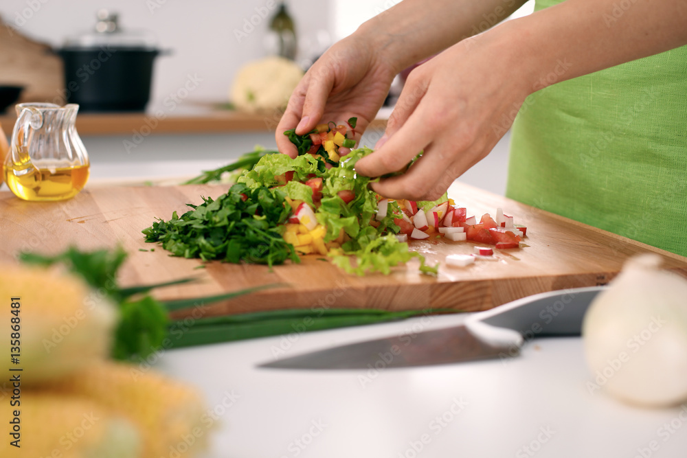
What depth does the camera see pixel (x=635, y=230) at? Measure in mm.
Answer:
Roughly 1136 mm from the viewpoint.
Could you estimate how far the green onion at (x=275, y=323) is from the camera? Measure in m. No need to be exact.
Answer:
0.79 m from the camera.
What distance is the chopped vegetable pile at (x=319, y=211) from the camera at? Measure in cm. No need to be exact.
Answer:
Roughly 97 cm.
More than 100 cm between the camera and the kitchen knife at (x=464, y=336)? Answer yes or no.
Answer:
no
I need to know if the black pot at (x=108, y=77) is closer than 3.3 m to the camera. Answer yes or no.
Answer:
yes
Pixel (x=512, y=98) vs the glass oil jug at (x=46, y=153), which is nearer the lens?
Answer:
Going with pixel (x=512, y=98).
